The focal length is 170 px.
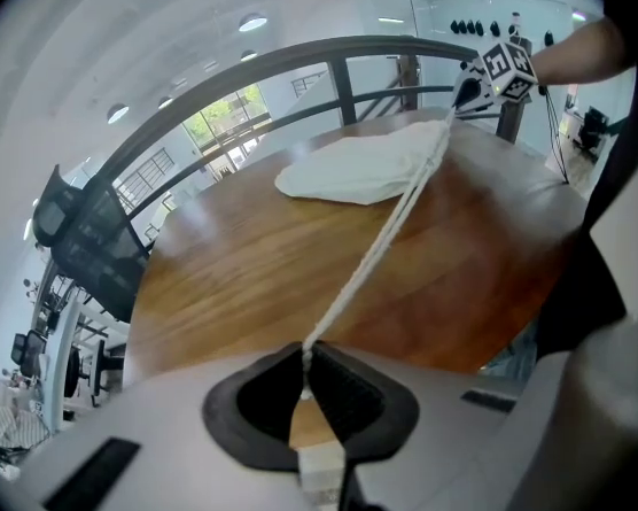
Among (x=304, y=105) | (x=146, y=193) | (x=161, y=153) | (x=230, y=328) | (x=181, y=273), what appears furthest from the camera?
(x=161, y=153)

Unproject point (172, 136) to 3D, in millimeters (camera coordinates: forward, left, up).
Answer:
(4168, 5142, 4385)

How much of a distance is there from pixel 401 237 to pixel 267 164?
0.382 m

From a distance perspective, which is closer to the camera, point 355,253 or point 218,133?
point 355,253

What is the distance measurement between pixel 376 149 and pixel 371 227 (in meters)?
0.181

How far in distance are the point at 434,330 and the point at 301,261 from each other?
0.526ft

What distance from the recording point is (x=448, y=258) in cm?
17.0

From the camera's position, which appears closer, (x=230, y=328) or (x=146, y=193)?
(x=230, y=328)

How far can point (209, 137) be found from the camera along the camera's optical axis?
4.997 meters

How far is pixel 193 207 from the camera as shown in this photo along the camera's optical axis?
0.394 metres

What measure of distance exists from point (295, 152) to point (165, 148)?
774.3cm

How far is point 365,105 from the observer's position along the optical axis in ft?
5.930

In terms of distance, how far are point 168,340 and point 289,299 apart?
197 millimetres

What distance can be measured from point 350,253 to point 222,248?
208mm

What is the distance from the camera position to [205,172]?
216.35 inches

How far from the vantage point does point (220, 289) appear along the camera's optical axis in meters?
0.211

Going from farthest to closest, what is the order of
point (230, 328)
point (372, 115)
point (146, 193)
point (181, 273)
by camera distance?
1. point (146, 193)
2. point (372, 115)
3. point (181, 273)
4. point (230, 328)

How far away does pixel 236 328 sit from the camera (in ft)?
0.574

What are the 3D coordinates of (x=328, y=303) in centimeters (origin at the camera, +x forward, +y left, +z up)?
(17.3, -1.0, -4.9)

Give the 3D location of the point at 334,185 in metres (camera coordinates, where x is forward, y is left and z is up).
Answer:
(0.260, -0.025, 0.110)

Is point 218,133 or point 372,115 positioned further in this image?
point 218,133

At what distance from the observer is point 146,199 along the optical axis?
1.609 ft

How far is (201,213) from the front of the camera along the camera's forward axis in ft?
1.172
